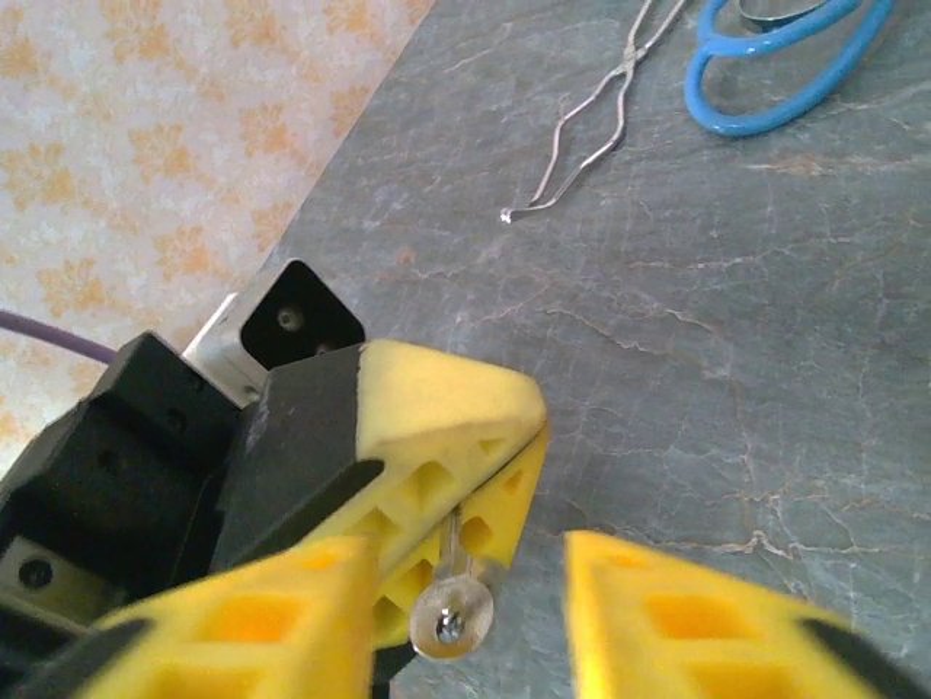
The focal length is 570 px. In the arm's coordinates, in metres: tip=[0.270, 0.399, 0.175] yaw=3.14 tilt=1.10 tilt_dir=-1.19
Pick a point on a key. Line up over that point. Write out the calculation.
Key: pixel (451, 624)
Spot straight below the gripper: (725, 616)
Offset right in the picture: about -0.021 m
Offset up in the picture: about -0.008 m
Picture right, in the arm's axes = (cos(yaw), sin(yaw)) = (cos(3.14), sin(3.14)) = (-1.000, 0.002)
Picture up, in the arm's axes = (-sin(yaw), cos(yaw)) = (-0.002, -1.000)
Move = offset right * picture right + offset up * picture up = -0.021 * (-1.000, 0.002) + (-0.008) * (-0.002, -1.000) = (0.021, 0.008) m
Goal = tip + move = (0.270, 0.399) + (0.021, 0.008) = (0.291, 0.407) m
Distance to move = sqrt(0.021^2 + 0.008^2) = 0.022 m
Lined up before moving (within 0.02 m)? 0.022 >= 0.02, so no
